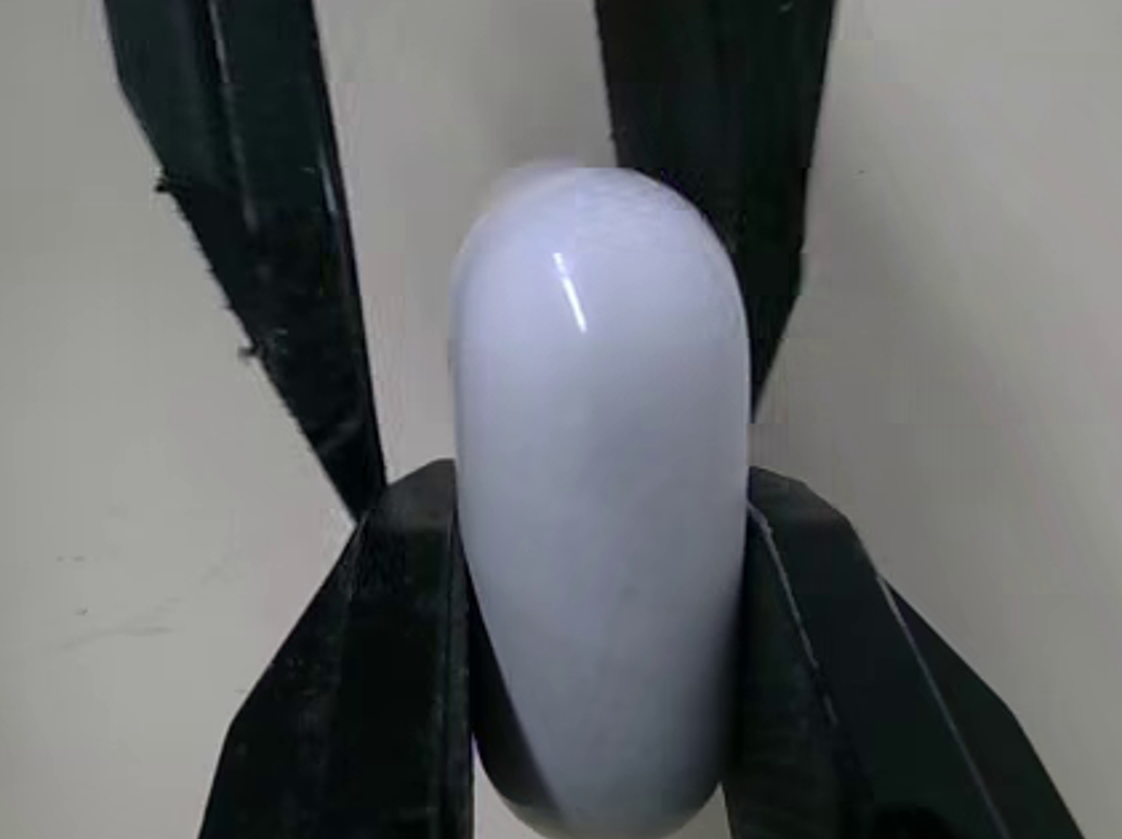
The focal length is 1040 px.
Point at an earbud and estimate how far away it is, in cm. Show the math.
Pixel: (600, 355)
Endpoints: (459, 507), (744, 507)
Span in the image = 744 - 459 = 285 px
Real span ≈ 1.9 cm
Distance from the camera = focal length · real span / span in the image = 1040 · 1.9 / 285 = 6.9 cm
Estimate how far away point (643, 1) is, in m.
0.102
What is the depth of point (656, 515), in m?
0.067
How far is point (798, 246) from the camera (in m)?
0.090
